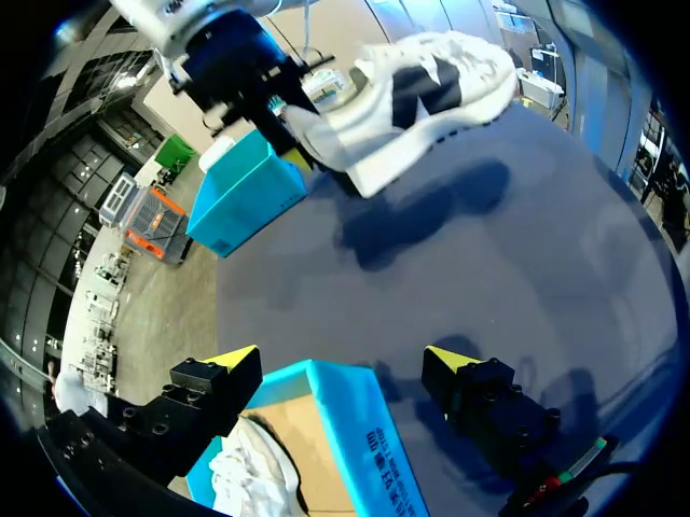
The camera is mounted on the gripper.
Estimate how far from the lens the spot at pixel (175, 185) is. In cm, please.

484.8 centimeters

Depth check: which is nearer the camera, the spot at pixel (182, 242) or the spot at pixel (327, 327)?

the spot at pixel (327, 327)

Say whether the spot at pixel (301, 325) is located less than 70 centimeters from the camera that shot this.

yes

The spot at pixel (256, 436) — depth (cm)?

24.8 centimeters

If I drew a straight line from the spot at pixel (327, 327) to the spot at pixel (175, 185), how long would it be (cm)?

689.9 centimeters

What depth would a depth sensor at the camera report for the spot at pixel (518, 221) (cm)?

27.0 centimeters

